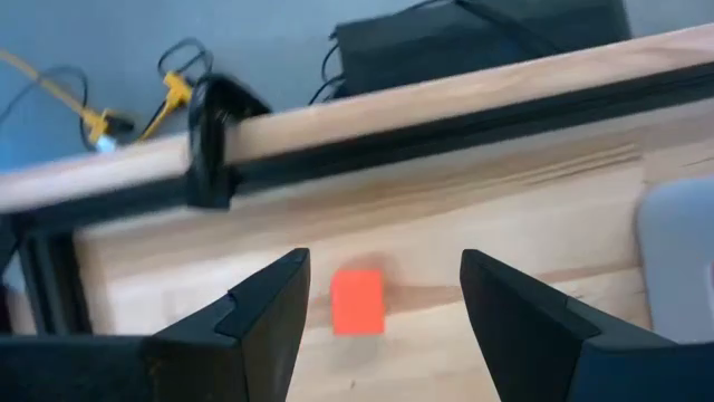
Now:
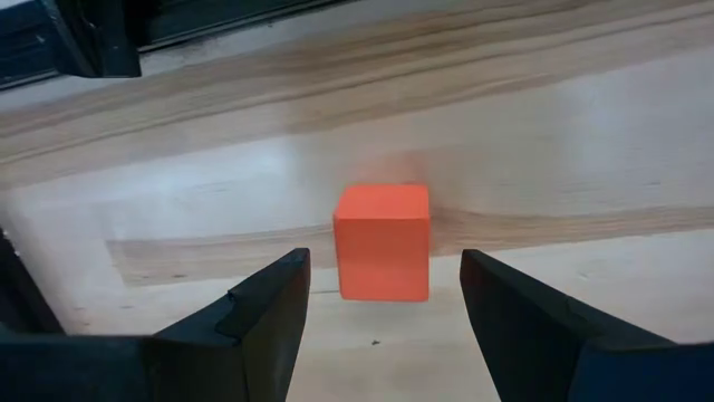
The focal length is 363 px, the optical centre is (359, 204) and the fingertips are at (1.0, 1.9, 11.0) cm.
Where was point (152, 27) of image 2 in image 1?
[237, 188]
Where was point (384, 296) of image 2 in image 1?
[359, 330]
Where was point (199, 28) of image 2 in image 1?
[258, 189]
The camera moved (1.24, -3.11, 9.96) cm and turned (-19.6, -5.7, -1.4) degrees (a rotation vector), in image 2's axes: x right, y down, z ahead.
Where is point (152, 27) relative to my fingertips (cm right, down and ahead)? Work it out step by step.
Same point in image 1: (237, 188)
Lens distortion: small
Corrected for the turn = (237, 188) rotated by (19.6, 5.7, 1.4) degrees = (271, 56)
Parallax in x = 271 - 152 = 119 px
Pixels from centre = 271 - 359 = -88 px
Depth = (focal length * move right - pixels from centre * move ahead) / parallax = (363 * 1.24 - (-88) * 9.96) / 119 = (450.12 - (-876.48)) / 119 = 1326.6 / 119 = 11.1 cm
Right of the camera = (x - centre x) * depth / focal length = (152 - 359) * 11.1 / 363 = -6.3 cm
Down from the camera = (y - centre y) * depth / focal length = (27 - 204) * 11.1 / 363 = -5.4 cm
Offset = (right, down, depth) - fingertips = (-6.3, -5.4, 11.1) - (1.0, 1.9, 11.0) = (-7.3, -7.3, 0.1) cm
Between the fingers? no
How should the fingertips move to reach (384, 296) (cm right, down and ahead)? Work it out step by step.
Same point in image 1: (359, 330)
Lens distortion: small
Corrected for the turn = (359, 330) rotated by (19.6, 5.7, 1.4) degrees = (393, 202)
Parallax in y = 202 - 296 = -94 px
Pixels from centre = 202 - 204 = -2 px
Depth = (focal length * move down - pixels from centre * move ahead) / parallax = (363 * (-3.11) - (-2) * 9.96) / (-94) = (-1128.93 - (-19.92)) / (-94) = -1109.01 / (-94) = 11.8 cm
Right of the camera = (x - centre x) * depth / focal length = (384 - 359) * 11.8 / 363 = 0.8 cm
Down from the camera = (y - centre y) * depth / focal length = (296 - 204) * 11.8 / 363 = 3.0 cm
Offset = (right, down, depth) - fingertips = (0.8, 3.0, 11.8) - (1.0, 1.9, 11.0) = (-0.2, 1.1, 0.8) cm
Between the fingers? maybe
